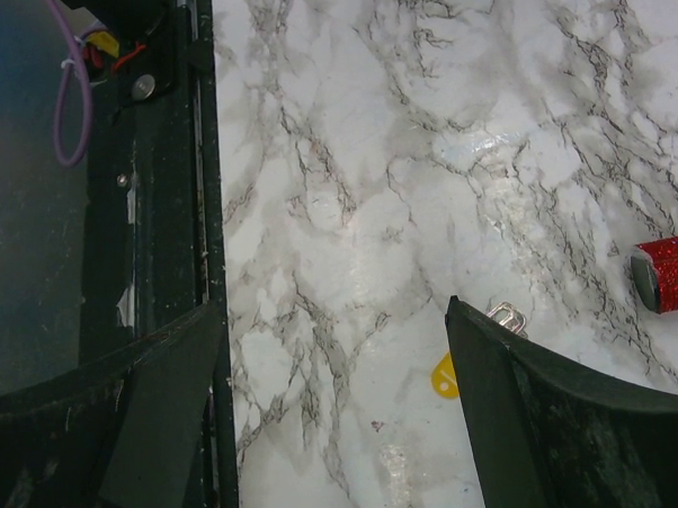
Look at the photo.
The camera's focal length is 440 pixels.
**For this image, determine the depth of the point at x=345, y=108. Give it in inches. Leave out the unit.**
14.4

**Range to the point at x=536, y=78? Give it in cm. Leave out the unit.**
31.2

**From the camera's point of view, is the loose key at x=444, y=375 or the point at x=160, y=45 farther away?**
point at x=160, y=45

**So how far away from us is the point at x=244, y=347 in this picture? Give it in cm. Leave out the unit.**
33.9

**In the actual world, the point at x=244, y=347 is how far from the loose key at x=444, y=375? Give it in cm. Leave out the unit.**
15.1

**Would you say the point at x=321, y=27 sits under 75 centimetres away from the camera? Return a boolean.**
true

